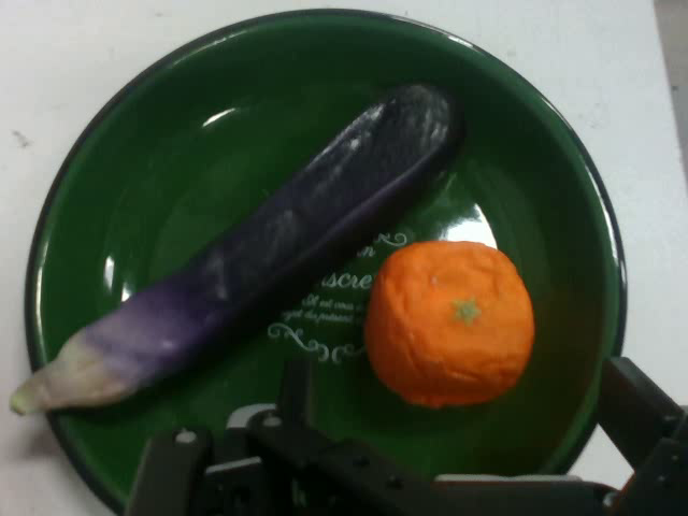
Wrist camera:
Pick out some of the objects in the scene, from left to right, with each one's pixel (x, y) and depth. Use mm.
1. green bowl: [192, 144], 282 mm
2. purple eggplant: [368, 175], 250 mm

